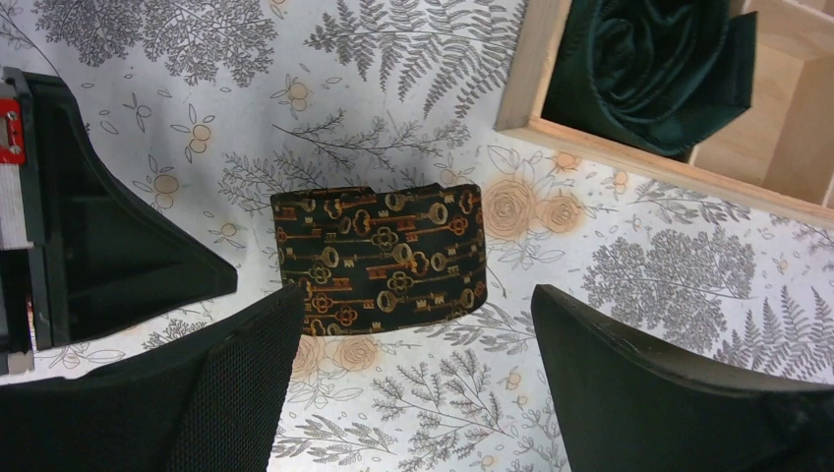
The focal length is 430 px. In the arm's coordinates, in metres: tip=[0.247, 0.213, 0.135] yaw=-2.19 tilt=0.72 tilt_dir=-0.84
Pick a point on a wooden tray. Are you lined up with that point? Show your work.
Wooden tray: pixel (759, 166)
Where the gripper would land if it went straight down: (396, 258)
Error right in the picture ≈ 0.290 m
Error up in the picture ≈ 0.042 m
Picture right, in the arm's axes = (cos(yaw), sin(yaw)) = (cos(-2.19), sin(-2.19)) = (-0.580, -0.814)
Picture up, in the arm's axes = (-sin(yaw), cos(yaw)) = (0.814, -0.580)
Move = error right * picture right + error up * picture up = 0.290 * (-0.580, -0.814) + 0.042 * (0.814, -0.580) = (-0.134, -0.260) m
Target = tip + move = (0.247, 0.213) + (-0.134, -0.260) = (0.113, -0.047) m
Distance to move = sqrt((-0.134)^2 + (-0.260)^2) = 0.292 m
Lined up (within 0.02 m)? 0.292 >= 0.02, so no
